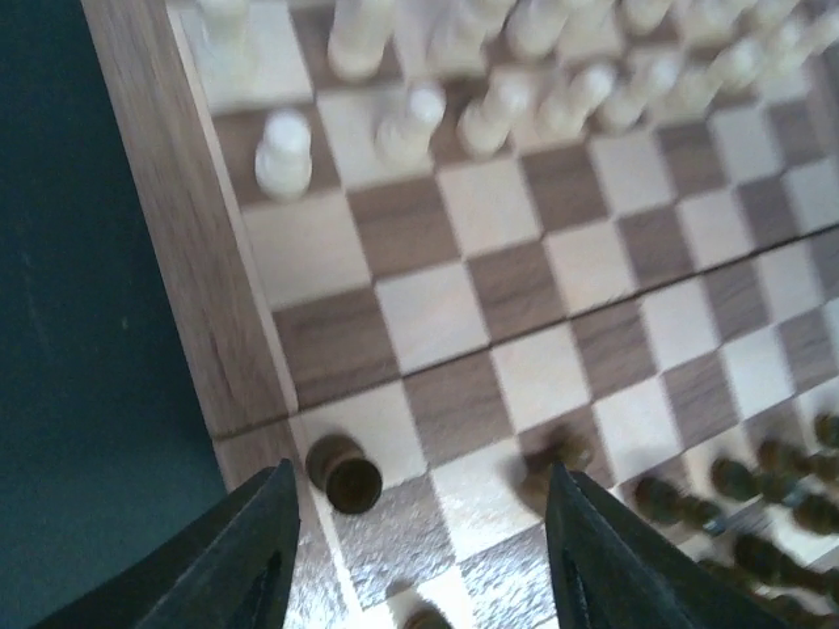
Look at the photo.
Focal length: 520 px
Operator: What is the forward (approach-axis) distance from the jaw tips to the chequered wooden chessboard located at column 627, row 291?
(a) 9.7 cm
(b) 6.7 cm
(c) 14.2 cm
(d) 4.6 cm
Robot: a
Operator: In the camera on the hand, the dark pawn located at column 660, row 501 is how much up or down from the gripper center line?
(a) up by 5.6 cm
(b) down by 5.6 cm
Robot: b
Operator: Lateral offset, tool tip to the dark pawn located at column 660, row 501?
(a) right by 7.7 cm
(b) left by 7.7 cm
Robot: a
Operator: I'm trying to aim at the chequered wooden chessboard located at column 627, row 291 — tell me the sideways and up/down shift.
(a) right by 7.1 cm and up by 0.1 cm
(b) left by 7.1 cm and up by 0.1 cm
Robot: a
Operator: The dark pawn located at column 660, row 501 is how far from the camera?
(a) 16.8 cm
(b) 7.9 cm
(c) 3.8 cm
Robot: a
